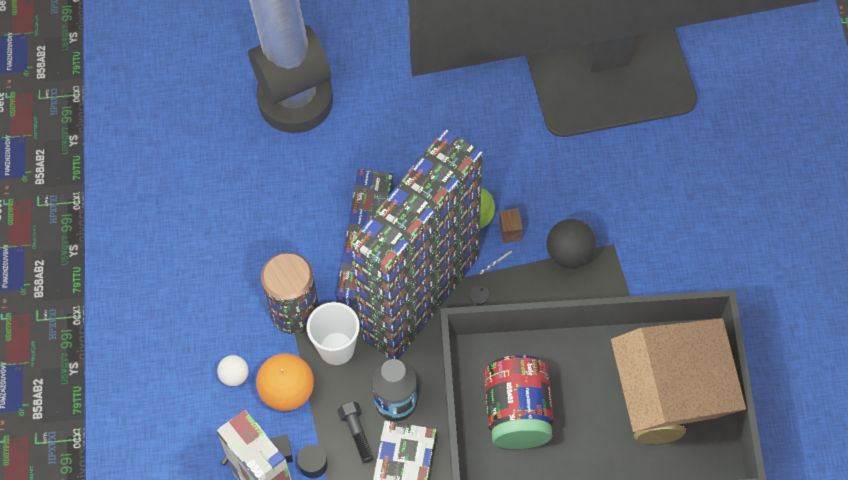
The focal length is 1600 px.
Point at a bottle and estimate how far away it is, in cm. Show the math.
Location: (395, 390)
Opposite edges: (374, 391), (416, 388)
Apparent size = √((416 − 374)² + (391 − 388)²) = 42 px
Physical size ≈ 5.2 cm
Depth = focal length × physical size ÷ apparent size = 1600 × 5.2 ÷ 42 = 198.1 cm
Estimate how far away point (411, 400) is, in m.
2.02
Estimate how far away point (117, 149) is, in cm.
224.8
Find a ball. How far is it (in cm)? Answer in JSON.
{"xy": [232, 370], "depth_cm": 205.9}
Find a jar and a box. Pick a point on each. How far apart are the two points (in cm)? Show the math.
Jar: at (518, 402), depth ≈ 198.6 cm
Box: at (677, 374), depth ≈ 193.7 cm
Offset in the image plane ≈ 19.4 cm
Depth offset = 198.6 − 193.7 = 4.9 cm
Total distance = √(offset in the image plane² + depth offset²) = √(19.4² + 4.9²) = 20.0 cm
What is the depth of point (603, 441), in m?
2.05
